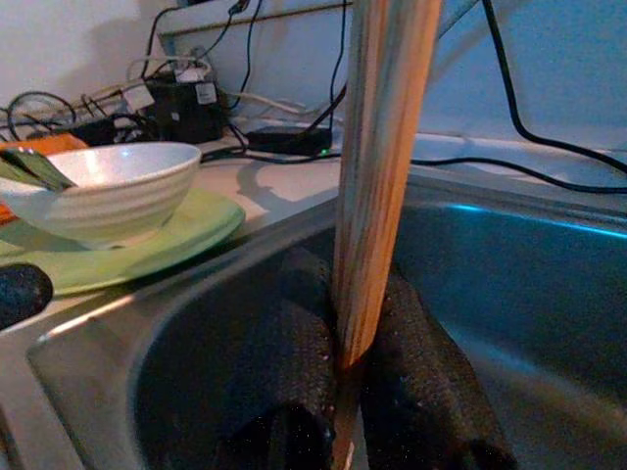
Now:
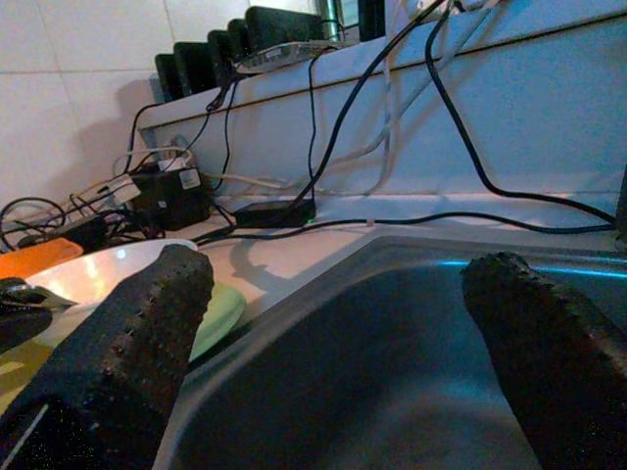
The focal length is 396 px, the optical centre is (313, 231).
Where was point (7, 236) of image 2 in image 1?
[16, 128]
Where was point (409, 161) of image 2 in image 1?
[439, 96]
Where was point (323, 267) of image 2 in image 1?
[330, 196]
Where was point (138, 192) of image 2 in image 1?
[152, 100]
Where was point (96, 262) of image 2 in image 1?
[99, 157]
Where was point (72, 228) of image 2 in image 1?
[80, 126]
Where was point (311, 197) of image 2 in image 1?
[328, 126]
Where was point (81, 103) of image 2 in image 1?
out of view
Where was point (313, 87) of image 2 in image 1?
[346, 3]
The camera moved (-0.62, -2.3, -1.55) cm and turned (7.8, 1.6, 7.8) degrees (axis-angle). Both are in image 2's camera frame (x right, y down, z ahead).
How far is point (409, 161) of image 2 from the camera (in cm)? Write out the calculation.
In image 1: (439, 96)
Lens distortion: small
With the camera's turn undone = (439, 96) rotated by (-7.8, -1.6, -7.8) degrees = (407, 140)
Parallax in y = 140 − 161 = -21 px
Pixels from centre = 140 − 231 = -91 px
Depth = (focal length × move down − pixels from centre × move ahead) / parallax = (396 × (-2.3) − (-91) × (-1.55)) / (-21) = (-910.8 − 141.05) / (-21) = -1051.85 / (-21) = 50.1 cm
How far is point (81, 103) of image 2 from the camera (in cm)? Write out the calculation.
In image 1: out of view, so can't triangulate
Depth ≈ 80.7 cm
